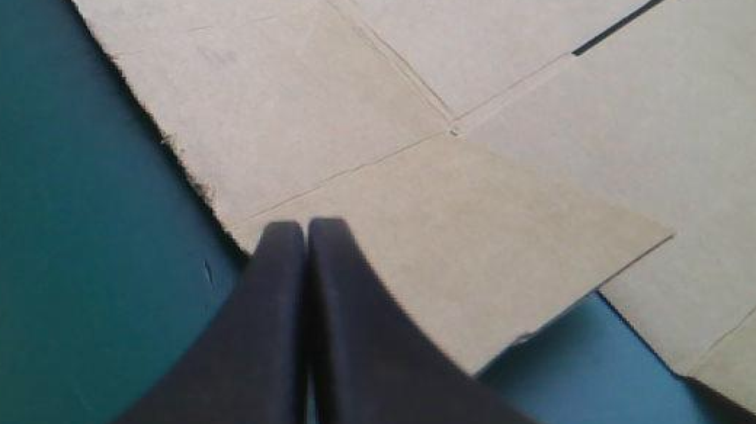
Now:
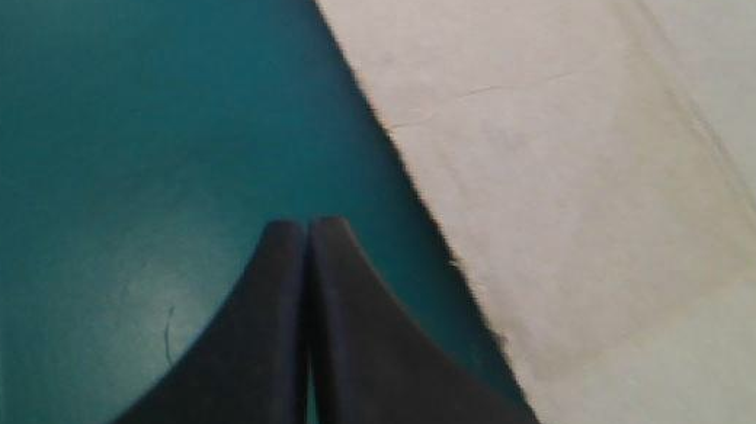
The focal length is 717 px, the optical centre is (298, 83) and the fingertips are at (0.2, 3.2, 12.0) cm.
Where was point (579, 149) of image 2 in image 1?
[280, 60]
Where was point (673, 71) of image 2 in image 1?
[357, 15]
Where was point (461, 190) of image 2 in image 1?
[175, 91]
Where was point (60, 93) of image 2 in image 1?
out of view
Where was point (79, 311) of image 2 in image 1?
out of view
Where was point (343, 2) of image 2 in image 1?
out of view
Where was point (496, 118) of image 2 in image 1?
[210, 44]
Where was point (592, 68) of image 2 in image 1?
[290, 11]
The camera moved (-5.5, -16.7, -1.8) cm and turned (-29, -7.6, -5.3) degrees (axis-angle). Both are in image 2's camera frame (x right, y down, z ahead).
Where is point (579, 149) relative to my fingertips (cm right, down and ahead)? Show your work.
Same point in image 1: (280, 60)
Lens distortion: small
With the camera's turn undone = (280, 60) rotated by (29, 7.6, 5.3) degrees = (404, -344)
Disparity in y = -344 − 149 = -493 px
Pixels from centre = -344 − 83 = -427 px
Depth = (focal length × move down − pixels from centre × move ahead) ÷ disparity = (717 × (-16.7) − (-427) × (-1.8)) ÷ (-493) = (-11973.9 − 768.6) ÷ (-493) = -12742.5 ÷ (-493) = 25.8 cm
Right of the camera = (x − centre x) × depth ÷ focal length = (579 − 298) × 25.8 ÷ 717 = 10.1 cm
Down from the camera = (y − centre y) × depth ÷ focal length = (149 − 83) × 25.8 ÷ 717 = 2.4 cm
Offset = (right, down, depth) − fingertips = (10.1, 2.4, 25.8) − (0.2, 3.2, 12.0) = (9.9, -0.8, 13.8) cm
If I closed now, would that point be between the fingertips? no
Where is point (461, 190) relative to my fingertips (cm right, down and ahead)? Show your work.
Same point in image 1: (175, 91)
Lens distortion: small
With the camera's turn undone = (175, 91) rotated by (29, 7.6, 5.3) degrees = (281, -310)
Disparity in y = -310 − 190 = -500 px
Pixels from centre = -310 − 83 = -393 px
Depth = (focal length × move down − pixels from centre × move ahead) ÷ disparity = (717 × (-16.7) − (-393) × (-1.8)) ÷ (-500) = (-11973.9 − 707.4) ÷ (-500) = -12681.3 ÷ (-500) = 25.4 cm
Right of the camera = (x − centre x) × depth ÷ focal length = (461 − 298) × 25.4 ÷ 717 = 5.8 cm
Down from the camera = (y − centre y) × depth ÷ focal length = (190 − 83) × 25.4 ÷ 717 = 3.8 cm
Offset = (right, down, depth) − fingertips = (5.8, 3.8, 25.4) − (0.2, 3.2, 12.0) = (5.6, 0.6, 13.4) cm
If I closed now, would that point be between the fingertips? no
